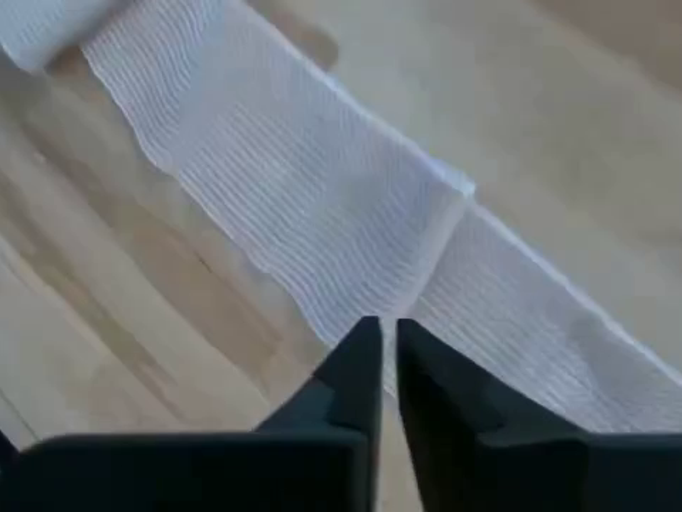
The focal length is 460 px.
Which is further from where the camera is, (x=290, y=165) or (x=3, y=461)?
(x=3, y=461)

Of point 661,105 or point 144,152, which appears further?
point 144,152

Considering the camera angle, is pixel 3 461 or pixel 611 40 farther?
pixel 3 461

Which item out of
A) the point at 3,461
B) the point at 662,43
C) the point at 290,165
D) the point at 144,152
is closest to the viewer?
the point at 662,43

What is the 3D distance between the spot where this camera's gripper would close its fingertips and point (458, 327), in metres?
0.068

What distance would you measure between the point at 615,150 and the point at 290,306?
130 mm

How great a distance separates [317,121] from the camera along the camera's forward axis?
18.0 cm

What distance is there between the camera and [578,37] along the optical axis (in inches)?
5.77

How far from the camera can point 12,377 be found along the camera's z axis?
0.255 m

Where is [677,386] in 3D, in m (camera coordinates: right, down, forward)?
(0.108, 0.042, 0.146)

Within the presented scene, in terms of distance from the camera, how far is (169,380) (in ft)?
0.710

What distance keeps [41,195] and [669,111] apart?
272 millimetres

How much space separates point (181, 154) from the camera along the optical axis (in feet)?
0.666

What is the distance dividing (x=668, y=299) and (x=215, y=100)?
0.601 ft

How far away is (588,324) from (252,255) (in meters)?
0.130

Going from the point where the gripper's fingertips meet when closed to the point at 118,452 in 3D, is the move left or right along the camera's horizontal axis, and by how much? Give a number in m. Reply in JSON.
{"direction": "left", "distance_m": 0.028}

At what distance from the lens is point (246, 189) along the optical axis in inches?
7.61

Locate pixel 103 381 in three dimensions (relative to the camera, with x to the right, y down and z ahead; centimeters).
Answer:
(-12.0, 6.4, 23.1)

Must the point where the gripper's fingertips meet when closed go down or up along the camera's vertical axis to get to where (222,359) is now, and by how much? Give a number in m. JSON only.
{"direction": "down", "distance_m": 0.027}

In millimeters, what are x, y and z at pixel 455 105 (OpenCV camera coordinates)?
(40, -53, 161)

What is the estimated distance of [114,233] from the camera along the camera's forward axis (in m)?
0.220

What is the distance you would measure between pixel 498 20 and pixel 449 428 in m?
0.140

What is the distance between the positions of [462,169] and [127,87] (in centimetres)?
15.5

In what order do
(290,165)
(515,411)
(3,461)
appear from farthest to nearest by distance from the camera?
1. (3,461)
2. (290,165)
3. (515,411)

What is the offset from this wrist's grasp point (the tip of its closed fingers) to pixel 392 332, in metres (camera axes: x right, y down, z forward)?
(0.009, 0.010, 0.068)

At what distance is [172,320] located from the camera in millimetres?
213

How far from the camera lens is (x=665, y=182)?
0.142 metres
